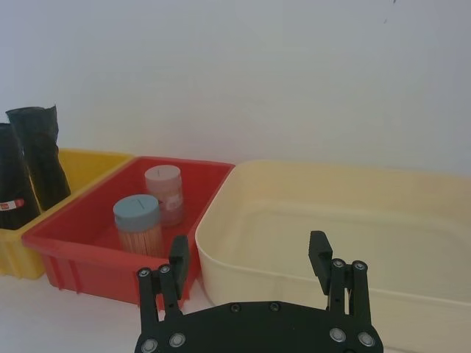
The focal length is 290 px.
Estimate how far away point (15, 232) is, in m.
0.305
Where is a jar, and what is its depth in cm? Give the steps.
Location: (136, 212)
Opposite edges: (117, 229), (160, 224)
Apparent size = √((160 - 117)² + (229 - 224)²) = 43 px
True size ≈ 4.4 cm
Distance = focal length · true size / apparent size = 290 · 4.4 / 43 = 29.7 cm
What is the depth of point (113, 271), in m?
0.278
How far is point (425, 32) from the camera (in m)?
0.340
